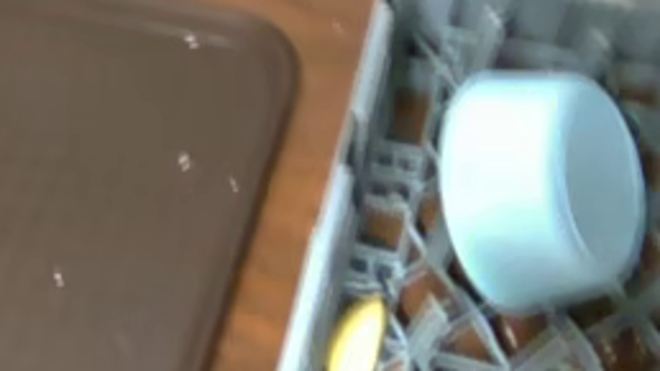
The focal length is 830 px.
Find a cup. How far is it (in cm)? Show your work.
Position in the image: (541, 154)
Endpoints: (542, 75), (542, 305)
Apparent size = 305 - 75 = 230 px
True size: about 10.4 cm
Depth = focal length * true size / apparent size = 830 * 10.4 / 230 = 37.5 cm
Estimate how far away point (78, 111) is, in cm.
51.9
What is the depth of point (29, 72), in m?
0.534
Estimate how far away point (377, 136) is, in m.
0.470
